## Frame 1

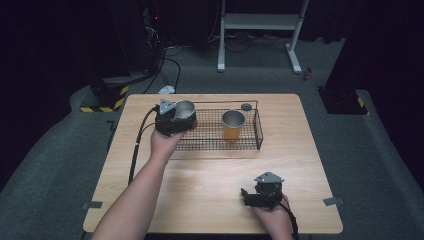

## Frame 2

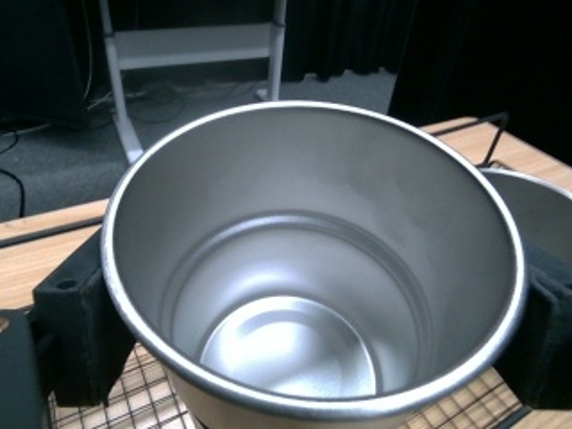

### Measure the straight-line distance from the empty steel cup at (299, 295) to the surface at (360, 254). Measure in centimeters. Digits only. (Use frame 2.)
2

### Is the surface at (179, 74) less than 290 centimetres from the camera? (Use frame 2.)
yes

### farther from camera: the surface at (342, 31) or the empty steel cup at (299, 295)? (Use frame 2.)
surface at (342, 31)

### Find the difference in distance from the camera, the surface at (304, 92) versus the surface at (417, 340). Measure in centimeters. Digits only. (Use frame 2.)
207

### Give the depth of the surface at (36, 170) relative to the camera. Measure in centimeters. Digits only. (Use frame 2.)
136

